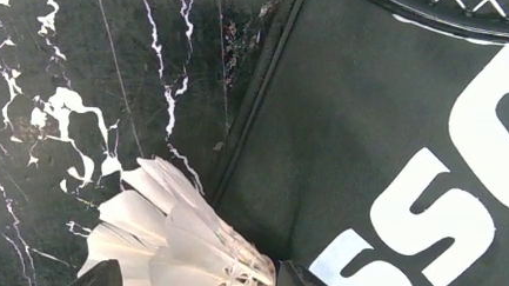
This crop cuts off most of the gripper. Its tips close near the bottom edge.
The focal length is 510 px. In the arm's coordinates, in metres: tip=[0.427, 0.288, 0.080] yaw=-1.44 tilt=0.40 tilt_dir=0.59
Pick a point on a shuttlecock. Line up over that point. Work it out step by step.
Shuttlecock: at (198, 274)
Going straight down, the gripper lands at: (213, 230)
Error right in the image ≈ -0.004 m
Error up in the image ≈ -0.013 m
Image right, in the arm's axes = (cos(yaw), sin(yaw)) = (cos(-1.44), sin(-1.44)) = (0.130, -0.991)
Image up, in the arm's axes = (-sin(yaw), cos(yaw)) = (0.991, 0.130)
Move = error right × image right + error up × image up = -0.004 × (0.130, -0.991) + (-0.013) × (0.991, 0.130) = (-0.013, 0.002) m
New position = tip + move = (0.427, 0.288) + (-0.013, 0.002) = (0.414, 0.290) m
Length of the move = √((-0.013)² + 0.002²) = 0.013 m
Already lined up (within 0.02 m)? 0.013 < 0.02, so yes
